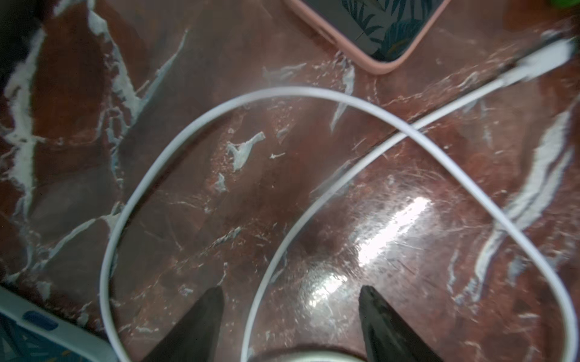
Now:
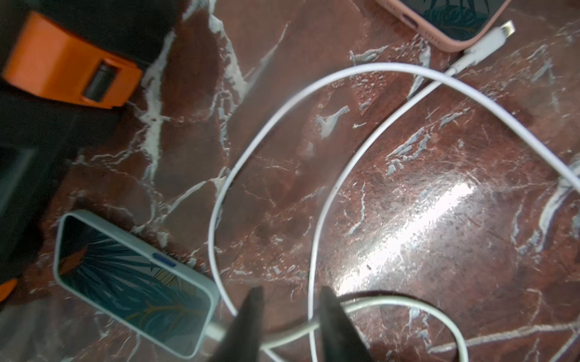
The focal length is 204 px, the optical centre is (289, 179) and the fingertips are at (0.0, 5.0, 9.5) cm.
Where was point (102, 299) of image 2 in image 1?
out of view
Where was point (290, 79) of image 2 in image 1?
[194, 97]
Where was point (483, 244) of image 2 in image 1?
[419, 293]
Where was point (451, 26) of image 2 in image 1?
[375, 44]
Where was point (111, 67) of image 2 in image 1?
out of view
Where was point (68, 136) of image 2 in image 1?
out of view
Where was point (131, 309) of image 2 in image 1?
out of view
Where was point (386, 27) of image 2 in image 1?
[304, 41]
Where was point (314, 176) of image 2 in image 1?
[227, 214]
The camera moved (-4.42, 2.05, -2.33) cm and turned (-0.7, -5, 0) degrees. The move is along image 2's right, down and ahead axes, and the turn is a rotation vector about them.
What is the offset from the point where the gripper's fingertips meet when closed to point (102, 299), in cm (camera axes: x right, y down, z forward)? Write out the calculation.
Match in image 1: out of view, so can't triangulate
Estimated depth ≈ 18.3 cm
Right of the camera ≈ -16.9 cm
Down from the camera ≈ 10.2 cm
From the fingertips = (right, down, depth) - fingertips = (-16.9, 10.2, 18.3) - (0.0, 5.0, 9.5) = (-16.9, 5.2, 8.8) cm
Is that point where the fingertips would close? no
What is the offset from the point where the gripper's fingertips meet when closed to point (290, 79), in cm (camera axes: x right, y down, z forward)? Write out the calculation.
Match in image 1: (194, 97)
Lens distortion: small
Corrected for the turn = (194, 97) rotated by (0.7, 5, 0) degrees = (214, 97)
Shift in x = 214 - 290 = -76 px
Pixels from centre = 214 - 289 = -75 px
Depth = (focal length * move right - pixels from centre * move ahead) / shift = (204 * (-4.42) - (-75) * (-2.33)) / (-76) = (-901.68 - 174.75) / (-76) = -1076.43 / (-76) = 14.2 cm
Right of the camera ≈ 0.1 cm
Down from the camera ≈ -6.6 cm
From the fingertips = (right, down, depth) - fingertips = (0.1, -6.6, 14.2) - (0.0, 5.0, 9.5) = (0.1, -11.6, 4.7) cm
Is that point where the fingertips would close? no
